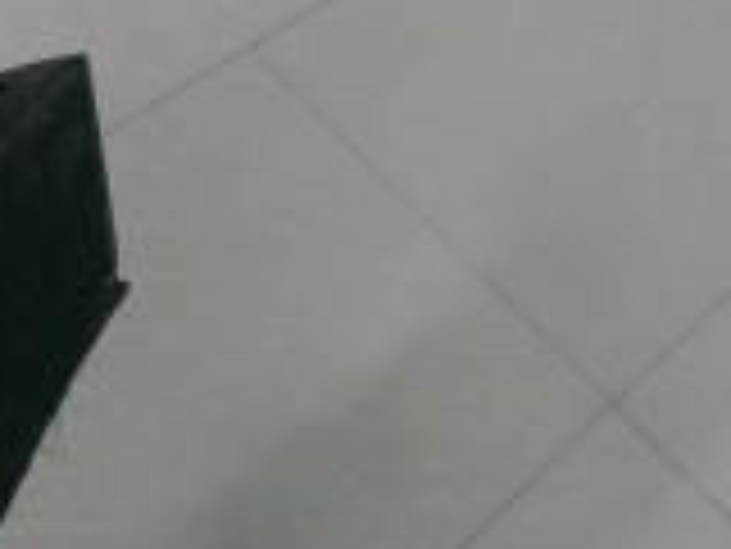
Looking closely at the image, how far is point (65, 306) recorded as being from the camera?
0.095 metres

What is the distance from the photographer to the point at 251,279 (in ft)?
0.527

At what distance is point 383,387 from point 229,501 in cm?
2.8

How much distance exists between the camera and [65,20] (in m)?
0.185

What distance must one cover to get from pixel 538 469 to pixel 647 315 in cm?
3.2

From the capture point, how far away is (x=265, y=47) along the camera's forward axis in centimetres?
18.3

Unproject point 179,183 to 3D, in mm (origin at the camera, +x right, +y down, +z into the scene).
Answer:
(-31, -16, 169)

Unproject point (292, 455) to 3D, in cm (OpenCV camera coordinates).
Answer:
(-1.0, 2.6, 14.7)

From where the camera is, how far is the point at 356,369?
6.05 inches

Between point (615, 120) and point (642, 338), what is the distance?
4.3 cm

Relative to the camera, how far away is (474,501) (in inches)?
5.69

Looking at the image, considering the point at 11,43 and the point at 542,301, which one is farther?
the point at 11,43

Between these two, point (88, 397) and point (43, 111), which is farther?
point (88, 397)

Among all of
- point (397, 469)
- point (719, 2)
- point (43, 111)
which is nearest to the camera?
point (43, 111)

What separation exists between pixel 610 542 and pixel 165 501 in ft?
0.209

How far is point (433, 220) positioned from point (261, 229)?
0.095ft

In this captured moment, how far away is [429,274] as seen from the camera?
16.2cm

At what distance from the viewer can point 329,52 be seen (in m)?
0.183

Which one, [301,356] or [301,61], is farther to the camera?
[301,61]

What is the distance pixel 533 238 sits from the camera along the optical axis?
0.542 feet

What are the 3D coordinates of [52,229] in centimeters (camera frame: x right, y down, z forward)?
(-2.9, -0.4, 9.2)

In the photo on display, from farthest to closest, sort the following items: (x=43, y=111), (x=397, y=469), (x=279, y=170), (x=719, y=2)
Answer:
(x=719, y=2) → (x=279, y=170) → (x=397, y=469) → (x=43, y=111)

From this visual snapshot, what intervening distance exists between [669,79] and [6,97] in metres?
0.129
